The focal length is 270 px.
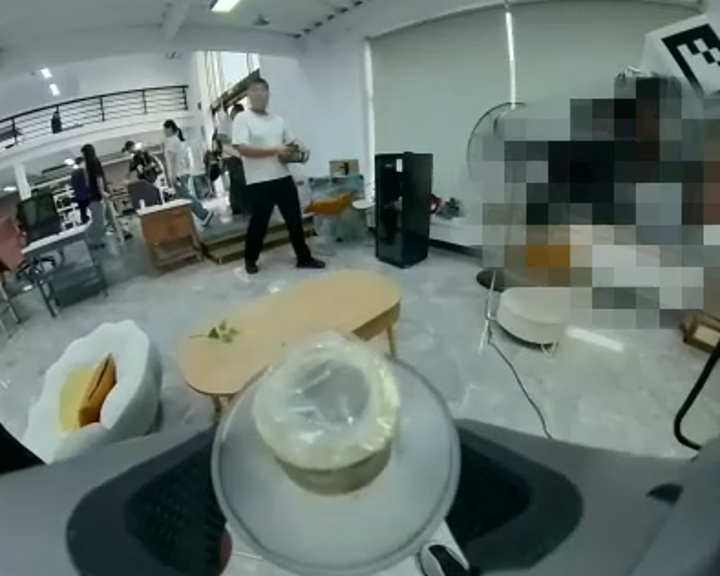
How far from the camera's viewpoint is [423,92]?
2822mm

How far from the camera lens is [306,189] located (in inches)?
162.73

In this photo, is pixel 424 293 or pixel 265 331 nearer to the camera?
pixel 265 331

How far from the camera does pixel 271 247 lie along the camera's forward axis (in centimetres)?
355.3

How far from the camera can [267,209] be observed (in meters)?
2.534

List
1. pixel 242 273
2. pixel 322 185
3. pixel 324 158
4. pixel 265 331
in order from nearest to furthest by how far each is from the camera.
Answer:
1. pixel 265 331
2. pixel 242 273
3. pixel 322 185
4. pixel 324 158

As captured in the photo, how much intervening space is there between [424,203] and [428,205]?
0.236 feet

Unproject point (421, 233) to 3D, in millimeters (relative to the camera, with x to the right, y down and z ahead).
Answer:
(632, -560, 2788)

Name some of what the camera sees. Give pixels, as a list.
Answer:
- small clear container (328,425)

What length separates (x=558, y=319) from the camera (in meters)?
1.517

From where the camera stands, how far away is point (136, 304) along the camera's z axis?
222.1 centimetres

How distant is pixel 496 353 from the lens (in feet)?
5.235

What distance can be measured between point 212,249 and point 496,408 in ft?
11.153

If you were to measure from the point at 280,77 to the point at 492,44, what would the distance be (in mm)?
3503

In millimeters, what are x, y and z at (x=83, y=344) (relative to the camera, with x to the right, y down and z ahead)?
(-1578, 344, 1127)

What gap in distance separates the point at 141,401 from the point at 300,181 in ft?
12.762

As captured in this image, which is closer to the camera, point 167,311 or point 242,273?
point 167,311

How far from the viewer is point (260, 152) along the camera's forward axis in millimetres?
2167
